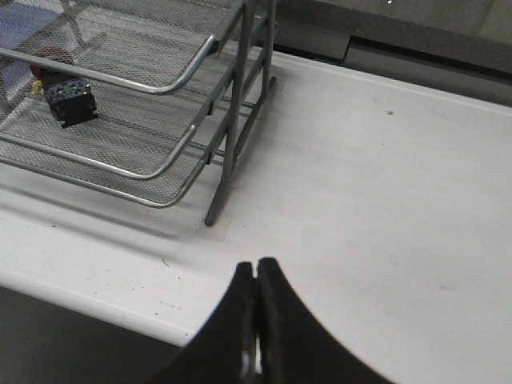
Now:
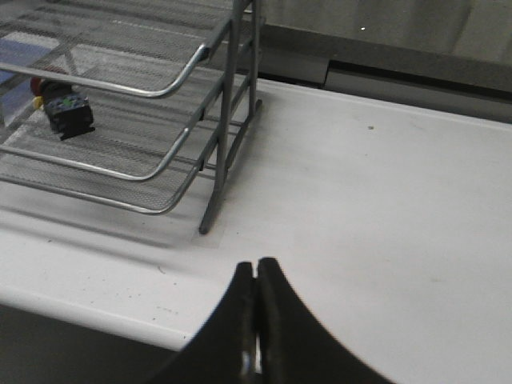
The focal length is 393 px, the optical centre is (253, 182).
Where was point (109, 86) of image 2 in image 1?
[112, 79]
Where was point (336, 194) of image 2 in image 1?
[348, 187]
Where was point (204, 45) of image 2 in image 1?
[213, 36]
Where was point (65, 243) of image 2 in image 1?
[69, 230]
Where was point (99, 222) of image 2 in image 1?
[104, 209]
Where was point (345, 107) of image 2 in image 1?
[364, 88]
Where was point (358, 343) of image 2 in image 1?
[359, 349]
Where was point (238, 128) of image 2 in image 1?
[249, 109]
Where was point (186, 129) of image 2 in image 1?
[193, 125]
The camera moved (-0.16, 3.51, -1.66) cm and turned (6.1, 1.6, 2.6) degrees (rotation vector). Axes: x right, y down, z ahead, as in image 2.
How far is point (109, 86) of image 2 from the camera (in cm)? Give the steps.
Same point in image 1: (112, 79)
Lens distortion: small
Corrected for the turn = (112, 79) rotated by (-6.1, -1.6, -2.6) degrees = (99, 128)
Parallax in y = 128 - 86 = 42 px
Pixels from centre = 128 - 182 = -54 px
Depth = (focal length · move down - pixels from centre · move ahead) / parallax = (393 · 3.51 - (-54) · (-1.66)) / 42 = (1379.43 - 89.64) / 42 = 1289.79 / 42 = 30.7 cm
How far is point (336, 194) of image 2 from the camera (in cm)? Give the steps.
Same point in image 1: (348, 187)
Lens distortion: small
Corrected for the turn = (348, 187) rotated by (-6.1, -1.6, -2.6) degrees = (338, 225)
Parallax in y = 225 - 194 = 31 px
Pixels from centre = 225 - 182 = 43 px
Depth = (focal length · move down - pixels from centre · move ahead) / parallax = (393 · 3.51 - 43 · (-1.66)) / 31 = (1379.43 - (-71.38)) / 31 = 1450.81 / 31 = 46.8 cm
